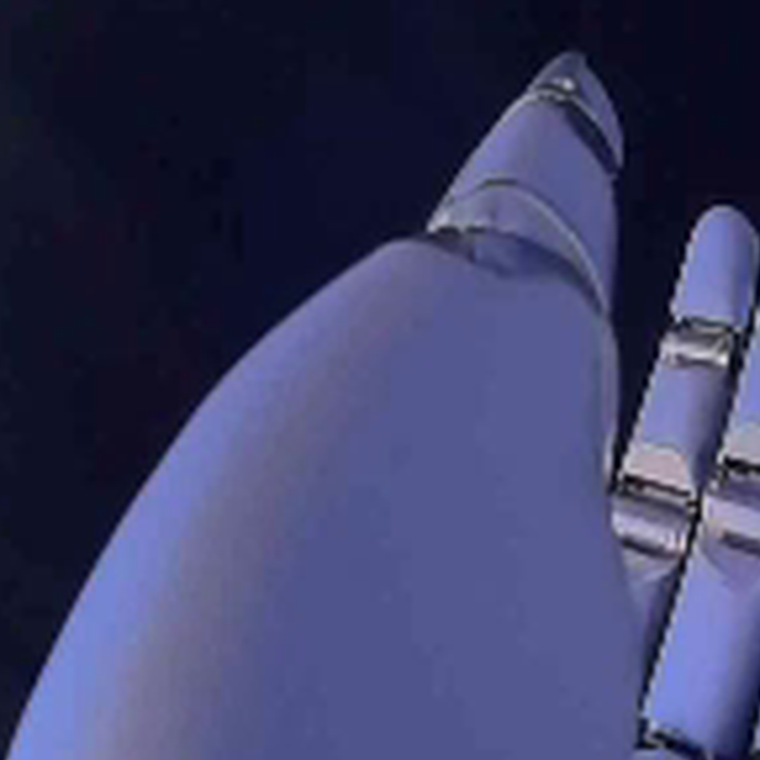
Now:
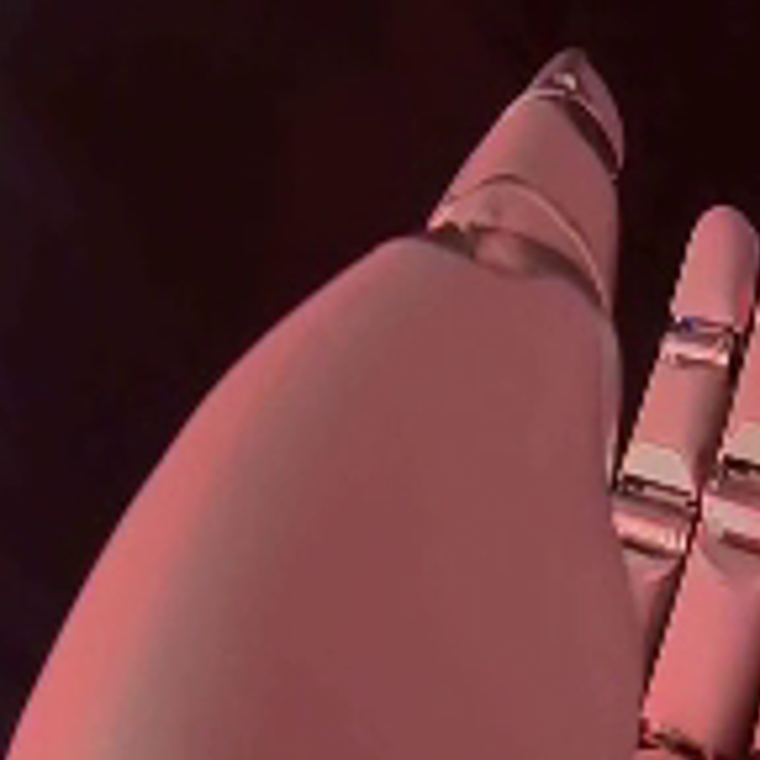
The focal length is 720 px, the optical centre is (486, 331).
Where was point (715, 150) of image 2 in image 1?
[717, 151]
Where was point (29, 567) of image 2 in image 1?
[37, 560]
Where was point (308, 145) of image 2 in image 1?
[319, 144]
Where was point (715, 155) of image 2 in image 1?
[716, 156]
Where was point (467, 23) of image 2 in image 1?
[477, 24]
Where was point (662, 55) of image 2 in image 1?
[672, 58]
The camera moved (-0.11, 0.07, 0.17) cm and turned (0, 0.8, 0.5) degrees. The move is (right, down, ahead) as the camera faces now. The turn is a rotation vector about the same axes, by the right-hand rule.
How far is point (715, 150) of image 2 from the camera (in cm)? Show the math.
In image 1: (717, 151)
Lens distortion: too large to triangulate
Depth by eye ≈ 54.7 cm
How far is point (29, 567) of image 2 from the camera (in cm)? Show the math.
In image 1: (37, 560)
Lens distortion: too large to triangulate
Depth by eye ≈ 67.5 cm
